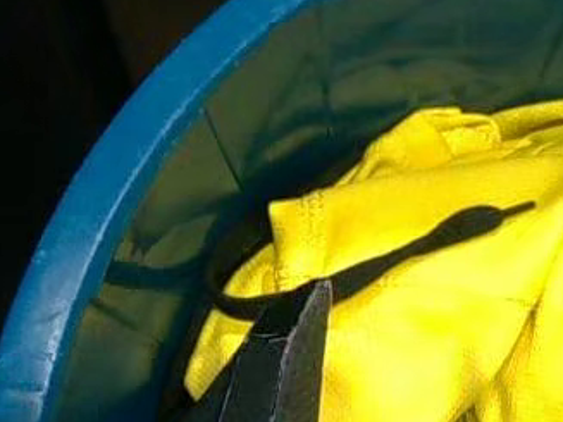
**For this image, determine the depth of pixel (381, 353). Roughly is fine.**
18 centimeters.

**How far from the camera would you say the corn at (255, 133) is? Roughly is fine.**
No corn visible.

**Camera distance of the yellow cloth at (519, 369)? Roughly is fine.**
19 centimeters.

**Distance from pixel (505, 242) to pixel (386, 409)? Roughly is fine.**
6 centimeters.

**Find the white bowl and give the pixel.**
No white bowl visible.

